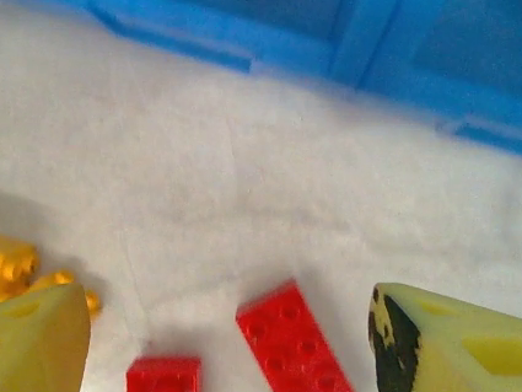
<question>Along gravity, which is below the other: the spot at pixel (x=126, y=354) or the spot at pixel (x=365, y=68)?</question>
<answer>the spot at pixel (x=126, y=354)</answer>
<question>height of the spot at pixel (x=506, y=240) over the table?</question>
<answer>0.0 in</answer>
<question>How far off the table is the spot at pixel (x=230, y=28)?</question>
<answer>2.2 in</answer>
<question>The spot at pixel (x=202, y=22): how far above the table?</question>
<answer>2.2 in</answer>
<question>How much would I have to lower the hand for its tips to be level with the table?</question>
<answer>5.7 in</answer>
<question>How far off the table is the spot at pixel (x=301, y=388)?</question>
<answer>0.9 in</answer>
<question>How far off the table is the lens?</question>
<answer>9.5 in</answer>
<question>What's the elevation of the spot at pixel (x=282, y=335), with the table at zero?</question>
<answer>0.8 in</answer>
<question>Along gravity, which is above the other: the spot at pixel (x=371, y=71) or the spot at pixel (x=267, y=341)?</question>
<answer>the spot at pixel (x=371, y=71)</answer>
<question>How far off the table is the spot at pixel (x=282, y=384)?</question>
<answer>0.9 in</answer>
